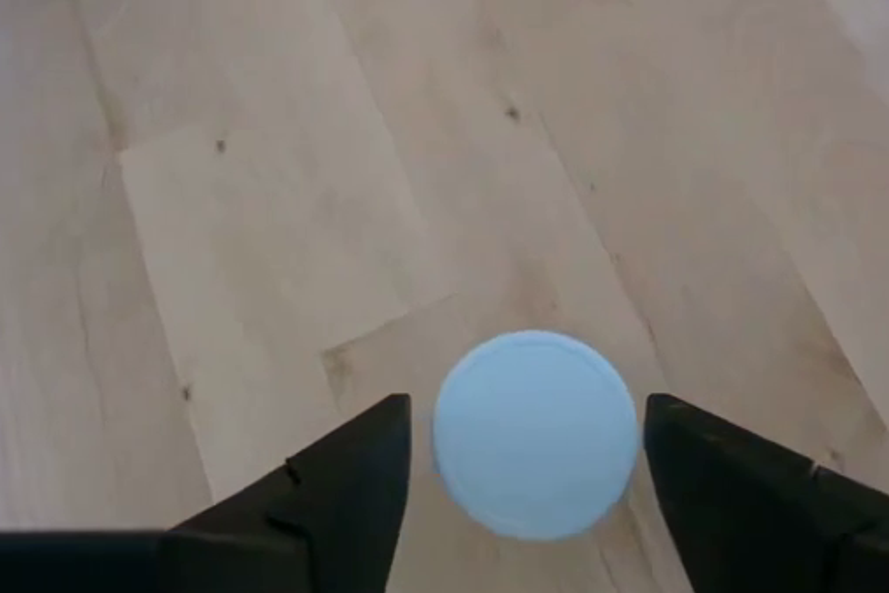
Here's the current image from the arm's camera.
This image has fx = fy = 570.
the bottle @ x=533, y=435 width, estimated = 36 mm.
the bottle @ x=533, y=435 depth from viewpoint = 98 mm.
